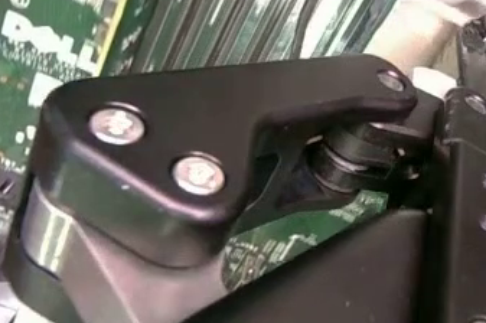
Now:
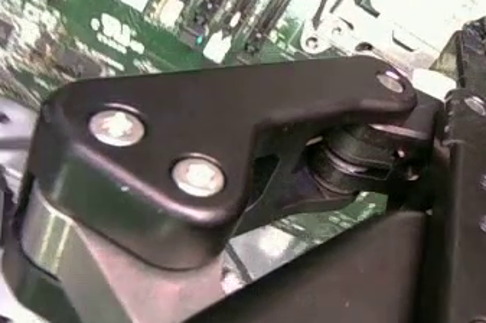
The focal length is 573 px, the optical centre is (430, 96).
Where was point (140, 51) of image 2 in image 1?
hidden
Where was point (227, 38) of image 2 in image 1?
hidden
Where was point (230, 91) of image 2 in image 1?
on the gripper
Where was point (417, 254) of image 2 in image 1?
on the gripper
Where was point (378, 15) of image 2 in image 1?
hidden
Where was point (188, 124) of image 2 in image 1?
on the gripper
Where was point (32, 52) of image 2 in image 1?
out of view
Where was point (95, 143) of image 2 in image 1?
on the gripper
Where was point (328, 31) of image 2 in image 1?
hidden
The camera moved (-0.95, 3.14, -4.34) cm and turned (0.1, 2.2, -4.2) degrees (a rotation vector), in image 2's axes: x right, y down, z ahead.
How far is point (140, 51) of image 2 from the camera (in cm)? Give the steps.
In image 1: hidden, so can't triangulate
Depth by eye ≈ 22.5 cm
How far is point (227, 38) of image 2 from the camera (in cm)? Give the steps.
In image 1: hidden, so can't triangulate
Depth by eye ≈ 20.8 cm
